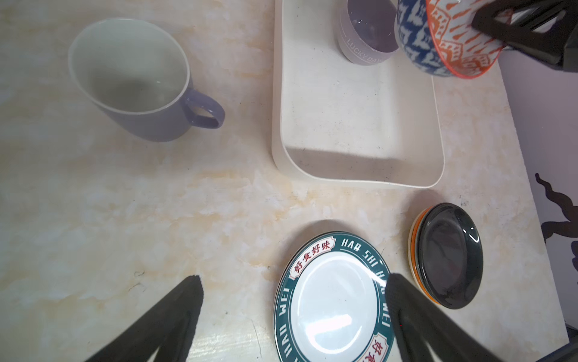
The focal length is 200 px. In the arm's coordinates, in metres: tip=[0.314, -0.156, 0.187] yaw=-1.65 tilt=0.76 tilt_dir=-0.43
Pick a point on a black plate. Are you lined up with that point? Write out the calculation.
Black plate: at (448, 244)
Spot straight below the gripper: (245, 250)
Gap right in the image ≈ 0.337 m
Gap up in the image ≈ -0.001 m
Image right, in the arm's axes = (cos(yaw), sin(yaw)) = (cos(-1.65), sin(-1.65)) = (-0.079, -0.997)
Image up, in the arm's axes = (-sin(yaw), cos(yaw)) = (0.997, -0.079)
Move = gap right · image right + gap up · image up = 0.337 · (-0.079, -0.997) + (-0.001) · (0.997, -0.079) = (-0.028, -0.336) m
New position = tip + move = (0.314, -0.156) + (-0.028, -0.336) = (0.286, -0.492) m
Length of the move = √((-0.028)² + (-0.336)²) = 0.337 m
Lined up (within 0.02 m)? 0.337 ≥ 0.02, so no
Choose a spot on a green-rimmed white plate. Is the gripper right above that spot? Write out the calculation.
Green-rimmed white plate: at (332, 313)
Spot straight below the gripper: (245, 250)
Gap right in the image ≈ 0.123 m
Gap up in the image ≈ -0.083 m
Image right, in the arm's axes = (cos(yaw), sin(yaw)) = (cos(-1.65), sin(-1.65)) = (-0.079, -0.997)
Image up, in the arm's axes = (-sin(yaw), cos(yaw)) = (0.997, -0.079)
Move = gap right · image right + gap up · image up = 0.123 · (-0.079, -0.997) + (-0.083) · (0.997, -0.079) = (-0.092, -0.116) m
New position = tip + move = (0.314, -0.156) + (-0.092, -0.116) = (0.222, -0.272) m
Length of the move = √((-0.092)² + (-0.116)²) = 0.148 m
Lined up (within 0.02 m)? 0.148 ≥ 0.02, so no
